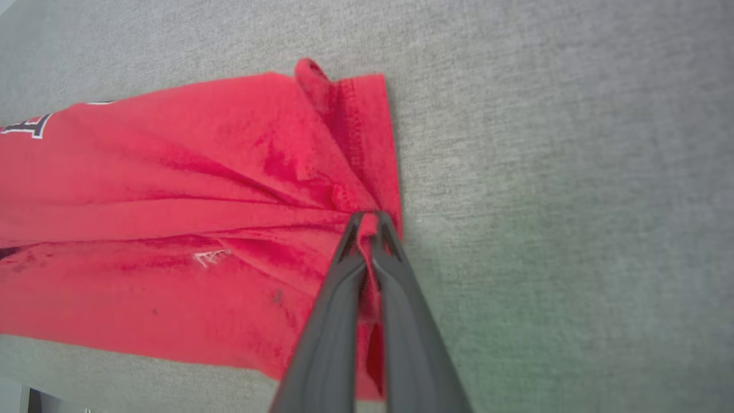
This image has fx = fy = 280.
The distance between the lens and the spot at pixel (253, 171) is 4.5 inches.
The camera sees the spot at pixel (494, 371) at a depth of 3.7 inches.
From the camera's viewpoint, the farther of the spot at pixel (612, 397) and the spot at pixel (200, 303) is the spot at pixel (200, 303).
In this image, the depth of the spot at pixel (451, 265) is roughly 3.9 inches.
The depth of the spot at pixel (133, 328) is 5.5 inches.
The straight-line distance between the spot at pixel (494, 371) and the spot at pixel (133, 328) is 6.7 inches.
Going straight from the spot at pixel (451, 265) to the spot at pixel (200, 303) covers 4.3 inches.
